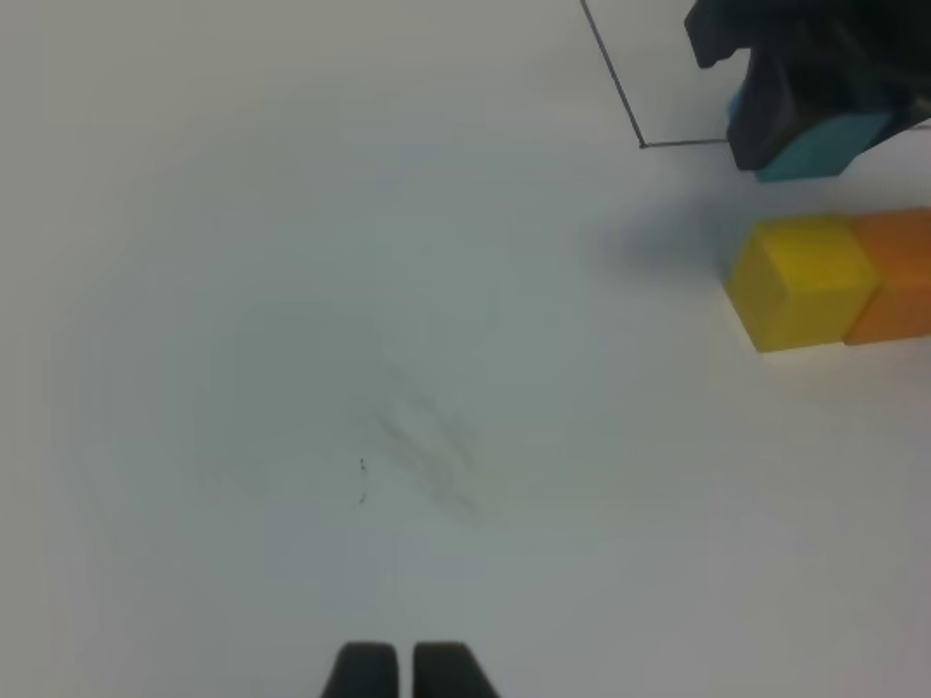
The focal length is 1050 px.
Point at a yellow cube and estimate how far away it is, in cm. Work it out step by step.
Location: (801, 285)
Endpoints: (728, 292), (875, 271)
Span in pixels = √((875 − 728)² + (292 − 271)²) = 148 px
True span ≈ 5.3 cm
Depth = focal length × true span / span in pixels = 1050 × 5.3 / 148 = 37.6 cm
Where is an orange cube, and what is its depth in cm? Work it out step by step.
Location: (893, 238)
Endpoints: (887, 214), (887, 339)
Span in pixels = 339 − 214 = 125 px
True span ≈ 4.7 cm
Depth = focal length × true span / span in pixels = 1050 × 4.7 / 125 = 39.5 cm
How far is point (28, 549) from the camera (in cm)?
33.8
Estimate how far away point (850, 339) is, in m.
0.401
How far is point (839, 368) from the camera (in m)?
0.397
